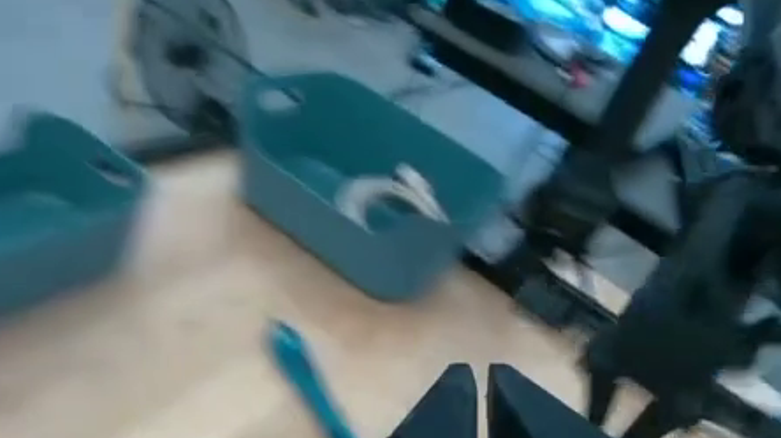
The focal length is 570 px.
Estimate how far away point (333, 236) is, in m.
0.56
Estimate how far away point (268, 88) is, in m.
0.63
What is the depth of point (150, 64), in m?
2.16
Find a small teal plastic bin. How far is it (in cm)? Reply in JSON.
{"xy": [328, 134], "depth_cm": 70.8}
